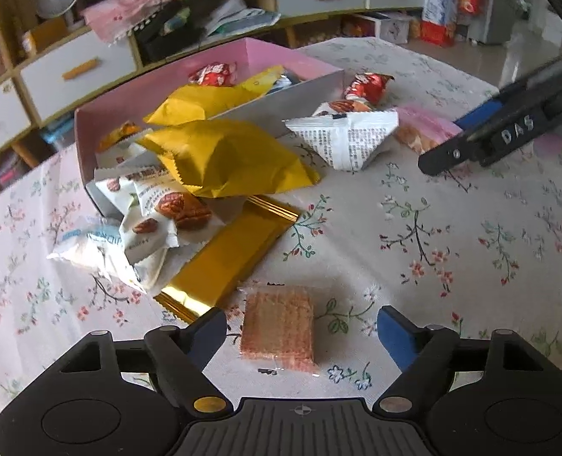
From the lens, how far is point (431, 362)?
0.073m

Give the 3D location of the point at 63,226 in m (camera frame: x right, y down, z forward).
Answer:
(-0.204, -0.003, 0.246)

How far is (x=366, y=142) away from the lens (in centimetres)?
20.9

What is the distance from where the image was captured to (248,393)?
0.147 m

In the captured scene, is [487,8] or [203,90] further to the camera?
[487,8]

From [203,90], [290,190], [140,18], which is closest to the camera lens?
[290,190]

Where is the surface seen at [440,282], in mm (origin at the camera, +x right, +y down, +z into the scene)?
(95, 32, 171)

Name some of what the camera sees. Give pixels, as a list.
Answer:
- clear-wrapped square wafer (278, 326)

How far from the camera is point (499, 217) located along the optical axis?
0.647 feet

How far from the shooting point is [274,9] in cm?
98.5

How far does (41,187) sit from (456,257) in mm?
416

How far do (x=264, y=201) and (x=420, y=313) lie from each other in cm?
12.8

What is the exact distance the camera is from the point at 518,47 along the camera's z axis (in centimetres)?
165.8

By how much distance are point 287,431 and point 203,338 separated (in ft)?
0.218

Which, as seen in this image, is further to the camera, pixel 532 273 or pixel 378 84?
pixel 378 84

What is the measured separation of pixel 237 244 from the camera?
7.70 inches

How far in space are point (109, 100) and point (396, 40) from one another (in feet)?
4.966

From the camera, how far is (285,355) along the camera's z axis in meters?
0.140
